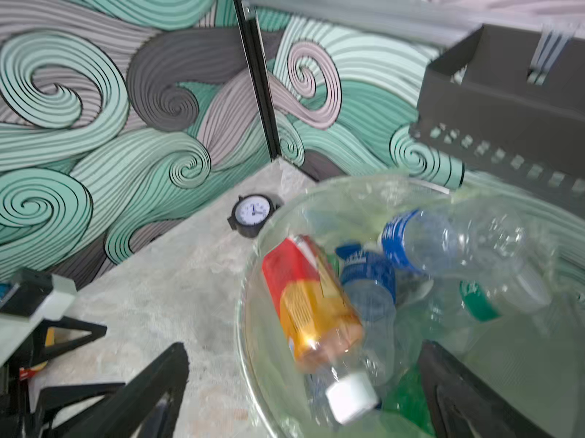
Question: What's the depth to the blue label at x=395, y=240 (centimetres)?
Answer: The camera is 20.8 cm from the blue label at x=395, y=240.

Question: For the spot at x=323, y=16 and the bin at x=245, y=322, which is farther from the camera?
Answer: Probably the spot at x=323, y=16.

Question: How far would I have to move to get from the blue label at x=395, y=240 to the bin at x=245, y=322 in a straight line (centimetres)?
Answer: Around 14.6 cm, point to point.

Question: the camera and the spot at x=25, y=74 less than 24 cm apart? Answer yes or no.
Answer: No.

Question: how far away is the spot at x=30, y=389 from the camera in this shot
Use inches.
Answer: Roughly 18.5 in.

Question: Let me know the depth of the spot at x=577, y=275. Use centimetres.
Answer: 33.6 cm or so.

